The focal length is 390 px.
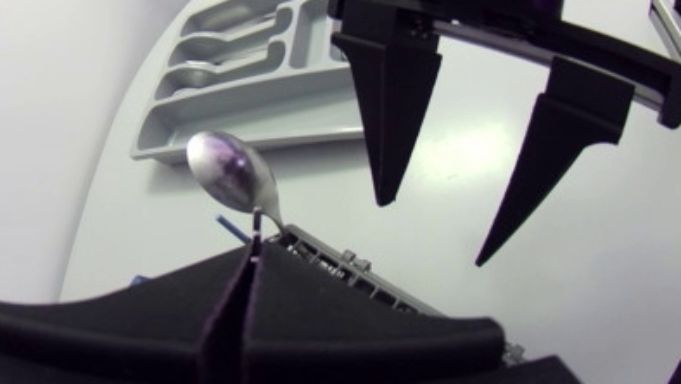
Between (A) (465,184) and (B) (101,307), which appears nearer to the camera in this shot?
(B) (101,307)

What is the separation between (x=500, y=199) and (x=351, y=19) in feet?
0.751

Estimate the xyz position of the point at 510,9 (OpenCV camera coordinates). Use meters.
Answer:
(0.057, -0.055, 0.107)

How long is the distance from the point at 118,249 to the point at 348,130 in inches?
15.15

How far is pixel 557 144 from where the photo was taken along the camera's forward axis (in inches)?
4.43

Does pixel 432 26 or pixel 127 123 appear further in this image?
pixel 127 123

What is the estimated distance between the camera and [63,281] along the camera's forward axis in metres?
0.552

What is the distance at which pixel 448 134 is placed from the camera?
1.210 ft

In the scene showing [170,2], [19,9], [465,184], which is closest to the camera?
[465,184]

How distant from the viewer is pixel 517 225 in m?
0.137

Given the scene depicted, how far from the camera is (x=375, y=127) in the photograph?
0.552 feet

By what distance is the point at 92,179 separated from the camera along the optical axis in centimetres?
63.4

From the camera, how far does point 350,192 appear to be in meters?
0.390

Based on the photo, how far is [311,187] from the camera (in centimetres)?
41.0

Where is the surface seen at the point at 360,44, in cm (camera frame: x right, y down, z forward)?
(1.0, -6.0, 15.4)

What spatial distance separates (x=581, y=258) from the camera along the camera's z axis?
10.76 inches

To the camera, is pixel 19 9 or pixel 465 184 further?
pixel 19 9

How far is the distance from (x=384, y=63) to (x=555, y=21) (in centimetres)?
7.0

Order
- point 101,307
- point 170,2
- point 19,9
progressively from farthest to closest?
point 170,2
point 19,9
point 101,307

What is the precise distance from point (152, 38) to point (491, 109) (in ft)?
2.592

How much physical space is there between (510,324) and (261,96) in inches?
14.75

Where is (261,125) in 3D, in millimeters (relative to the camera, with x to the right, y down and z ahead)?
(-98, -83, 478)

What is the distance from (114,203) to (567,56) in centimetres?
62.7
